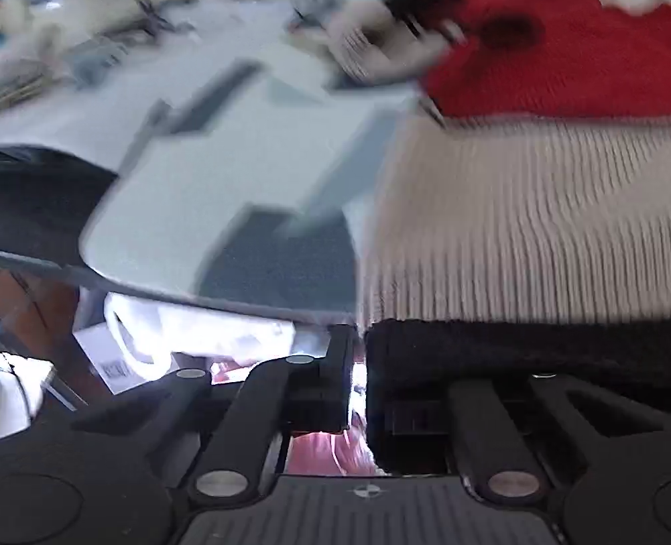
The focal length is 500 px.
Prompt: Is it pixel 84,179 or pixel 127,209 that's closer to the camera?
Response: The nearer one is pixel 127,209.

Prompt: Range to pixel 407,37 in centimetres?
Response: 39.9cm from the camera.

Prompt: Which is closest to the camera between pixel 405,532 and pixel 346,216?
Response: That's pixel 405,532.

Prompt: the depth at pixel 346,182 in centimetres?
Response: Depth: 29.6cm.

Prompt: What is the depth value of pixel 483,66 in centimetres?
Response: It's 35.4cm away.

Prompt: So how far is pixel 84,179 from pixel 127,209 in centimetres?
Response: Close to 8.6cm.

